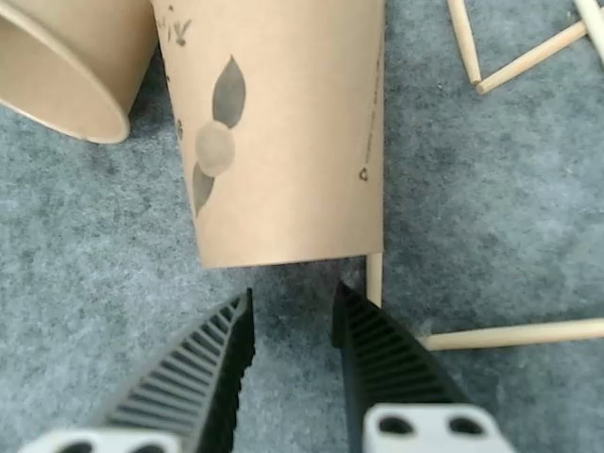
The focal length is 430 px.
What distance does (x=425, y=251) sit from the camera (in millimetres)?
128

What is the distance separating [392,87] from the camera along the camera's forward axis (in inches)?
5.32

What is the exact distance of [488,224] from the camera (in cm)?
12.6

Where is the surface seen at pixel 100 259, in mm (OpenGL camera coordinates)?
(-63, -12, -142)

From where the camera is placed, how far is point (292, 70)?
8.5 cm

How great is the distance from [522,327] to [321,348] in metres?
0.056

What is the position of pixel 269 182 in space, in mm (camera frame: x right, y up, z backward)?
(-4, 8, -87)

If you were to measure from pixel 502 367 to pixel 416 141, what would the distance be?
7.0 cm

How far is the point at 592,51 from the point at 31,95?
0.176 metres

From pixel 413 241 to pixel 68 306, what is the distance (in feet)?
0.374

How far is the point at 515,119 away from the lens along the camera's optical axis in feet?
0.419

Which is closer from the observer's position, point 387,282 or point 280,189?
point 280,189

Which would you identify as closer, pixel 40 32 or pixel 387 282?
pixel 40 32

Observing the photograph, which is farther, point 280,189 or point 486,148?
point 486,148

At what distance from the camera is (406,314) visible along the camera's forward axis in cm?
12.6

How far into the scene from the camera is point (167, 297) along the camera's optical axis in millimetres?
137

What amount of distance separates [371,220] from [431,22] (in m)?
0.078

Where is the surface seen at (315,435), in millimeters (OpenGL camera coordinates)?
(7, -63, -126)

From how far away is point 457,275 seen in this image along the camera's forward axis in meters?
0.125

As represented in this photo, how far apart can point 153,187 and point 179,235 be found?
0.060ft

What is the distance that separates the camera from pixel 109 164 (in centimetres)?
14.5
